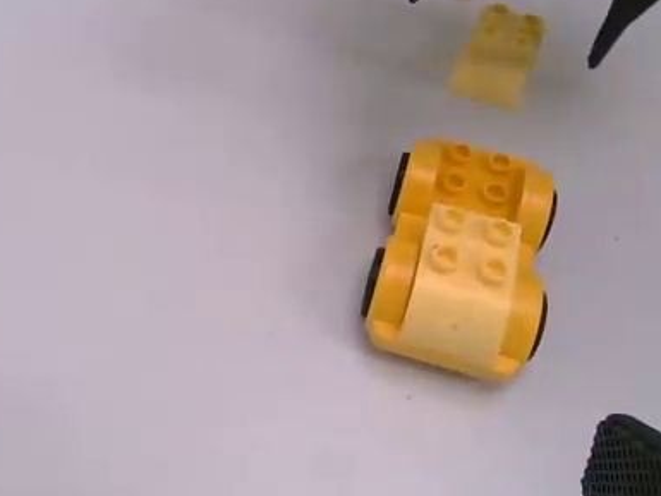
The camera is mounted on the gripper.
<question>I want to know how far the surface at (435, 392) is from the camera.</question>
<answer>247mm</answer>
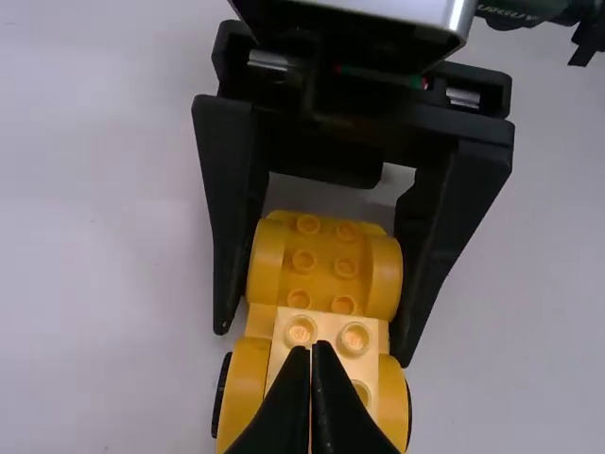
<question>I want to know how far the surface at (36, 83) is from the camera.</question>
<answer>194mm</answer>
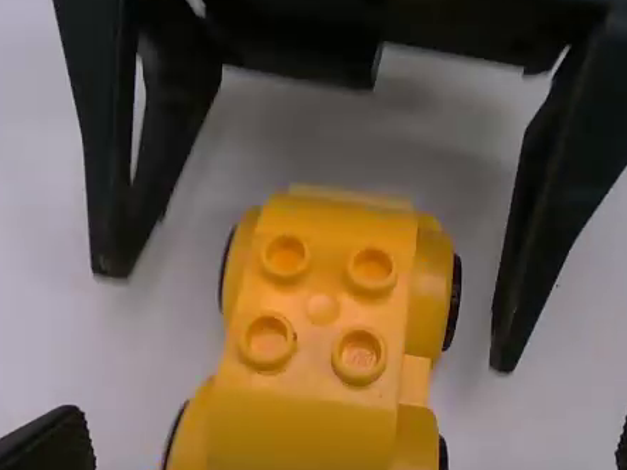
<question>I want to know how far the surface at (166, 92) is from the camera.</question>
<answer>168mm</answer>
